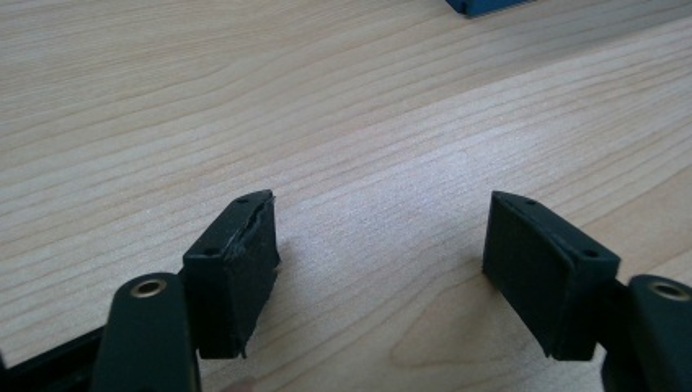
Who's closer to the camera, point (361, 18) or point (44, 142)? Reply in plain English. Point (44, 142), I think.
Seen from the camera, which is farther off, point (219, 234) or point (170, 227)? Reply in plain English. I'd go with point (170, 227).
Give me the range from the camera to point (261, 185). Reply in plain English. Depth: 12.1 cm.
From where this photo was taken, how far away is point (405, 226)? Reply in plain English. Estimated at 11.4 cm.
Estimate the real-world distance between point (405, 226) and point (261, 185). Reply in plain English. Somewhere around 5.0 cm.
